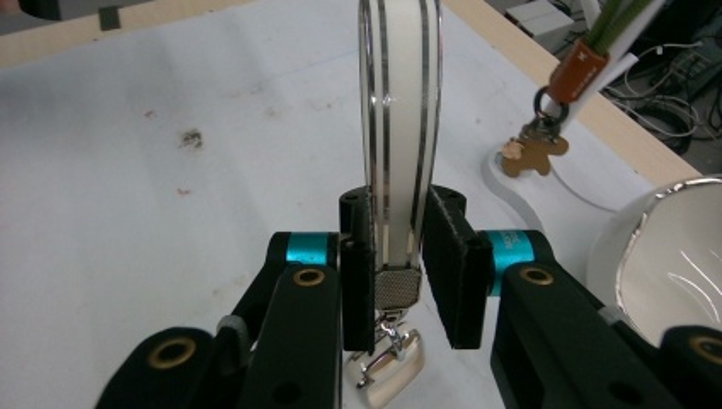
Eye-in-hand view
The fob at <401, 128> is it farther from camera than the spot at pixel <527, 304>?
yes
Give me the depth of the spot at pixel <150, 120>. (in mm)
332mm
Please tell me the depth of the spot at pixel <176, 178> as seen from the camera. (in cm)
30cm
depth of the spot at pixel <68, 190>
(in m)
0.29m
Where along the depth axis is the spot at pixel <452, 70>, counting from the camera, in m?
0.39m
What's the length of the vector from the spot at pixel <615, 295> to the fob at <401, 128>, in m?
0.18m
